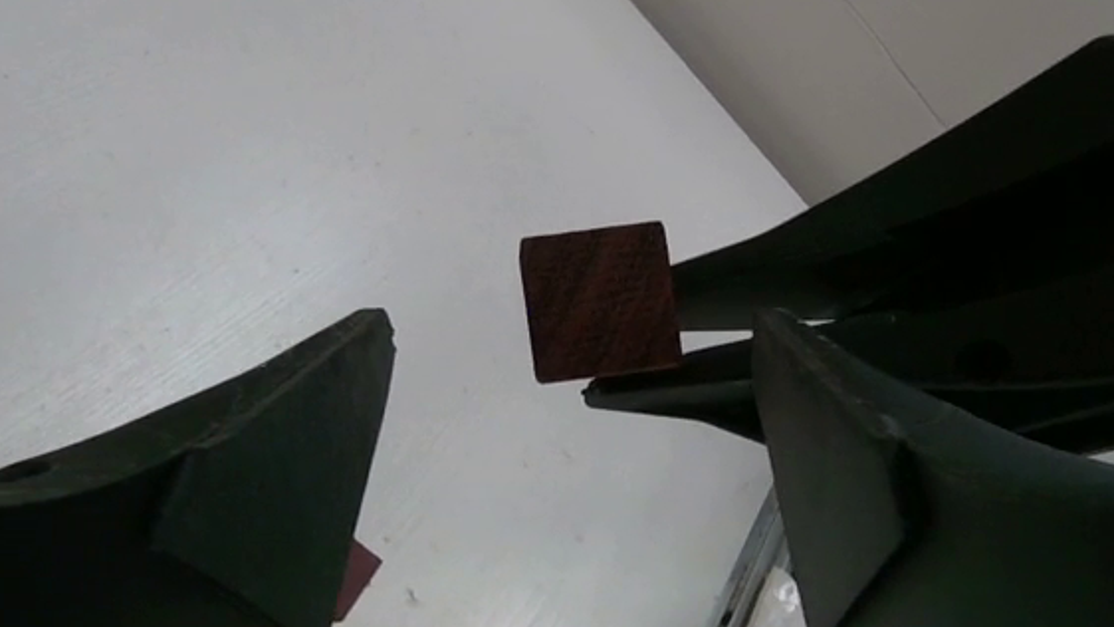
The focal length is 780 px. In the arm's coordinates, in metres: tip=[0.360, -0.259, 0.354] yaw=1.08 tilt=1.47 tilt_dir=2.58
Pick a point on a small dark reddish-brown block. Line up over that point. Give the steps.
Small dark reddish-brown block: at (597, 286)
Where the gripper would land: (543, 339)
Gap right in the image ≈ 0.006 m
Gap up in the image ≈ 0.009 m
Image right, in the arm's axes = (cos(yaw), sin(yaw)) = (cos(1.08), sin(1.08)) = (0.471, 0.882)
Image up, in the arm's axes = (-sin(yaw), cos(yaw)) = (-0.882, 0.471)
Move = gap right × image right + gap up × image up = 0.006 × (0.471, 0.882) + 0.009 × (-0.882, 0.471) = (-0.005, 0.010) m
New position = tip + move = (0.360, -0.259) + (-0.005, 0.010) = (0.355, -0.249) m
Length of the move = √((-0.005)² + 0.010²) = 0.011 m
Already lined up (within 0.02 m)? 0.011 < 0.02, so yes
